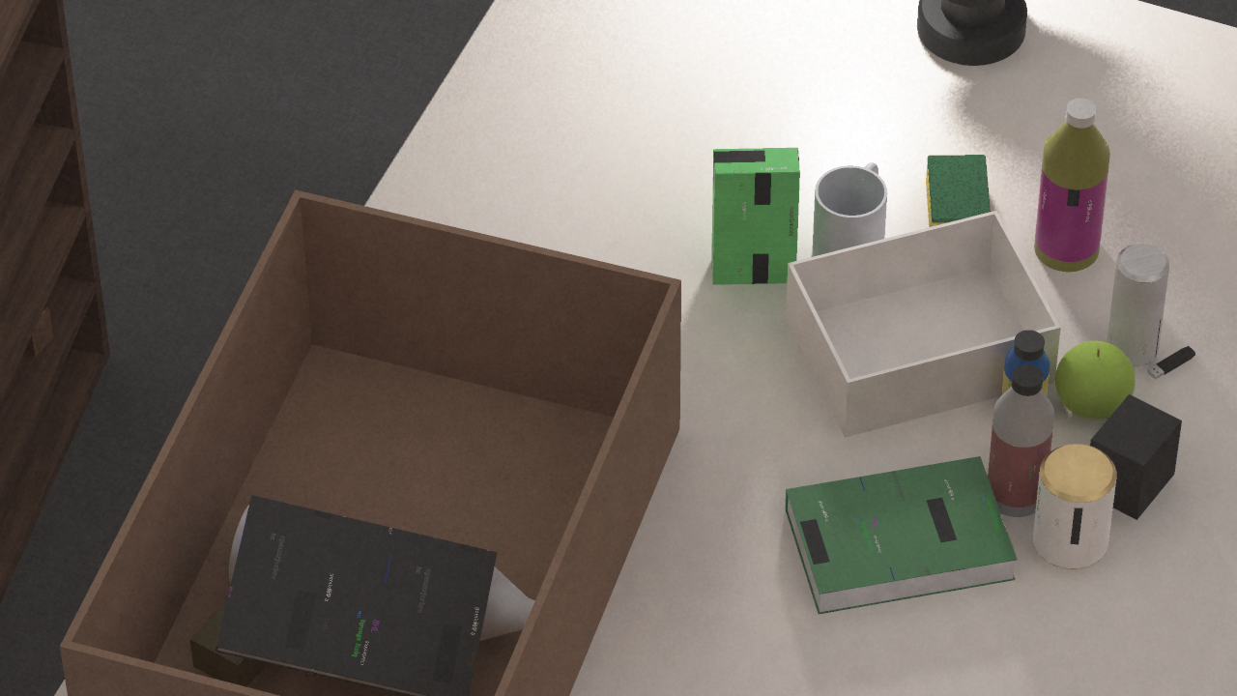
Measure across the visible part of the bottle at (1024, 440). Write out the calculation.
Real span ≈ 5.7 cm
Endpoints: (992, 437), (1050, 443)
Apparent span = √((1050 − 992)² + (443 − 437)²) = 58 px
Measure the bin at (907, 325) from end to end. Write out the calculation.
Real span ≈ 24.6 cm
Endpoints: (804, 353), (1039, 291)
Apparent span = √((1039 − 804)² + (353 − 291)²) = 243 px
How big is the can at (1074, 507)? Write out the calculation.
Real span ≈ 12.6 cm
Endpoints: (1068, 568), (1081, 443)
Apparent span = √((1081 − 1068)² + (568 − 443)²) = 126 px
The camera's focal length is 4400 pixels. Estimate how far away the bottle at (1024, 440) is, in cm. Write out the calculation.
Distance from the camera = focal length × real span / apparent span = 4400 × 5.7 / 58 = 432.4 cm
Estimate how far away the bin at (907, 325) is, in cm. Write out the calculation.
Distance from the camera = focal length × real span / apparent span = 4400 × 24.6 / 243 = 445.4 cm
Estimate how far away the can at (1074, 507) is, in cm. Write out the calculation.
Distance from the camera = focal length × real span / apparent span = 4400 × 12.6 / 126 = 440.0 cm
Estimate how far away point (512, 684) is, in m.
3.953
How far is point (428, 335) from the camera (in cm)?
443.6
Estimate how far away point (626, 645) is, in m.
4.246
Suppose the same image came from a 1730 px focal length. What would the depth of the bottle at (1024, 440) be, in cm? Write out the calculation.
Distance from the camera = focal length × real span / apparent span = 1730 × 5.7 / 58 = 170.0 cm
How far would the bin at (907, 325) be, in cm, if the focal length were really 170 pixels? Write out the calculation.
Distance from the camera = focal length × real span / apparent span = 170 × 24.6 / 243 = 17.2 cm
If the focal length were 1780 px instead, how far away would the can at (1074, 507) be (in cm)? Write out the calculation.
Distance from the camera = focal length × real span / apparent span = 1780 × 12.6 / 126 = 178.0 cm
